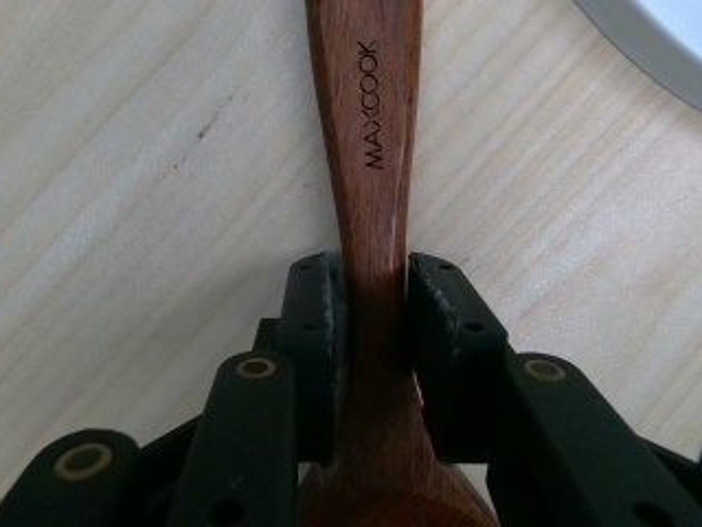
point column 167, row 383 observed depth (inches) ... 4.4
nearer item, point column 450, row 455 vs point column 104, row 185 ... point column 450, row 455
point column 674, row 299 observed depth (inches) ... 4.5
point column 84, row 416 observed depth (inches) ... 4.4
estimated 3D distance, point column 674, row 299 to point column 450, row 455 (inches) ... 3.0
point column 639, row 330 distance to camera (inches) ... 4.6
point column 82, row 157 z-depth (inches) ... 4.2
